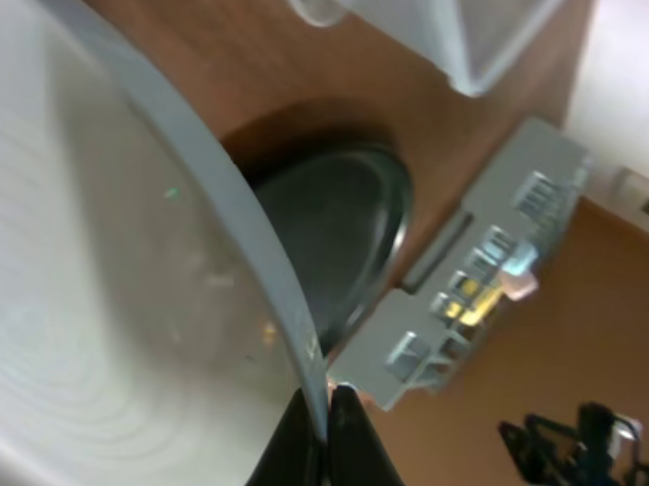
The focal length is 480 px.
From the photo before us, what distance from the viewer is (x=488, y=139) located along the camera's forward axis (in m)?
0.62

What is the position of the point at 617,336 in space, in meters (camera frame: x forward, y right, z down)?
(1.011, 0.625, 0.199)

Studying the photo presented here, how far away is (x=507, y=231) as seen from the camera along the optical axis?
661 millimetres

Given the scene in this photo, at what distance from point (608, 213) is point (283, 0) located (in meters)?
1.06

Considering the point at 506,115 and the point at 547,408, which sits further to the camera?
the point at 547,408

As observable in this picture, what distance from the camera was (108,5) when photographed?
184 mm

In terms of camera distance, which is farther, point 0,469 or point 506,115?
point 506,115

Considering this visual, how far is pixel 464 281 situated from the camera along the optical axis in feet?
2.20

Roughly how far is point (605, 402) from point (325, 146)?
0.96 meters

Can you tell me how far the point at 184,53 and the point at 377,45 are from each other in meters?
0.15

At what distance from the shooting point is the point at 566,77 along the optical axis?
72.0 cm

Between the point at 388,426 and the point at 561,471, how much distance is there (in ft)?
2.00

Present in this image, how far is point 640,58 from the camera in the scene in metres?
0.64

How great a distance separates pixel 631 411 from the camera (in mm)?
972

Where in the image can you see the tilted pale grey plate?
[34,272]

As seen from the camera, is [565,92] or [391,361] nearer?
[391,361]

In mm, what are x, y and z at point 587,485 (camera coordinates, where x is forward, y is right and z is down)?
(546, 304, 280)

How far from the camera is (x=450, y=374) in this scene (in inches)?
43.53
